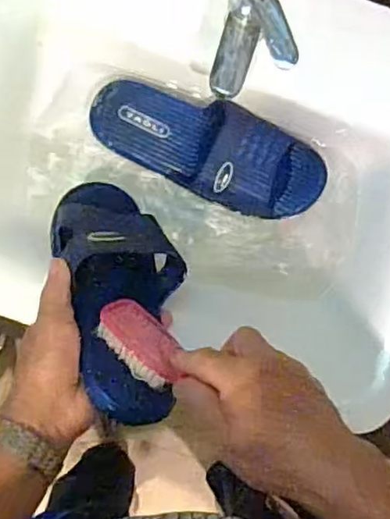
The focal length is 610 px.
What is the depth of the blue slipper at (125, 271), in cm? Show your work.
Edge pixels: (101, 182), (157, 423)
Real span parallel to the image plane ≈ 22.9 cm
Span in pixels = √((157 − 101)² + (423 − 182)²) = 247 px
Distance = focal length × real span ÷ span in pixels = 610 × 22.9 ÷ 247 = 56.6 cm
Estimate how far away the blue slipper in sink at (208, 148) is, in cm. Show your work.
Edge pixels: (99, 89), (319, 199)
Real span parallel to the image plane ≈ 27.6 cm
Span in pixels = √((319 − 99)² + (199 − 89)²) = 246 px
Distance = focal length × real span ÷ span in pixels = 610 × 27.6 ÷ 246 = 68.4 cm
